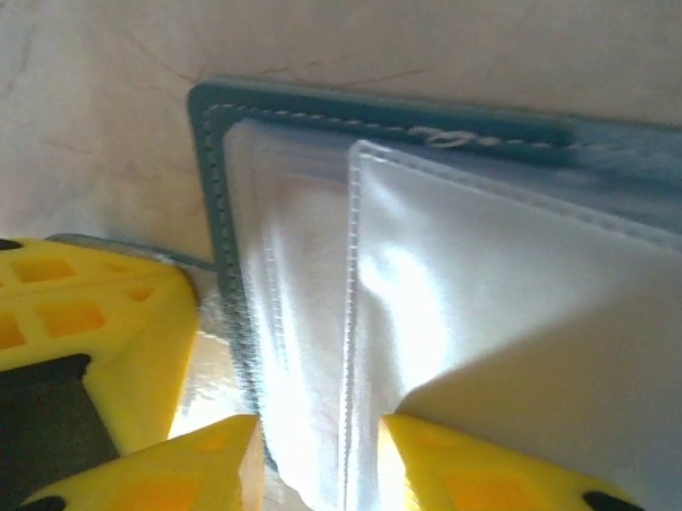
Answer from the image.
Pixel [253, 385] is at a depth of 11.5 cm.
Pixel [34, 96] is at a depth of 10.8 cm.
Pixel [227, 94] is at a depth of 8.1 cm.
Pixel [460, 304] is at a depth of 7.2 cm.
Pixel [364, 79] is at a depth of 7.1 cm.
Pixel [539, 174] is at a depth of 6.1 cm.
